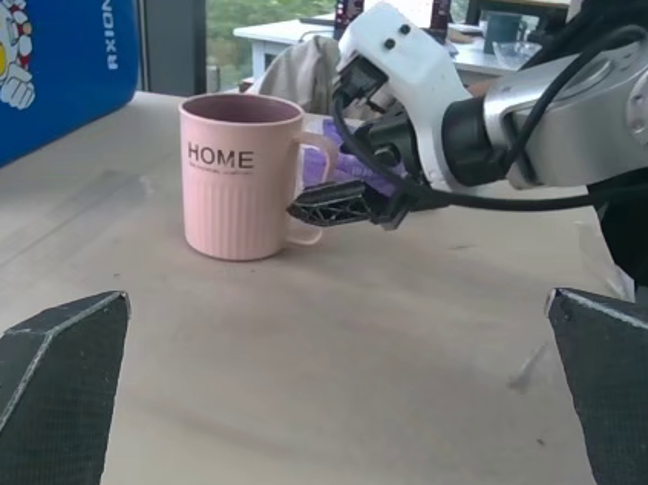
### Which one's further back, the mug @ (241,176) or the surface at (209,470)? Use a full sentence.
In terms of distance to the camera, between the mug @ (241,176) and the surface at (209,470) the larger belongs to the mug @ (241,176).

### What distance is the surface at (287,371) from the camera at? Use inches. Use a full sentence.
The surface at (287,371) lies at roughly 11.6 in from the camera.

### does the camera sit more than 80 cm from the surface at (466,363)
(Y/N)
N

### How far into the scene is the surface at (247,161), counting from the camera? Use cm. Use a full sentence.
From the lens, the surface at (247,161) is about 34.3 cm away.

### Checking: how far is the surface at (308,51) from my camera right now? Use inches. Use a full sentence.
The distance from the camera to the surface at (308,51) is 42.5 in.

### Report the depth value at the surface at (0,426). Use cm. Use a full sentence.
The depth of the surface at (0,426) is 5.9 cm.

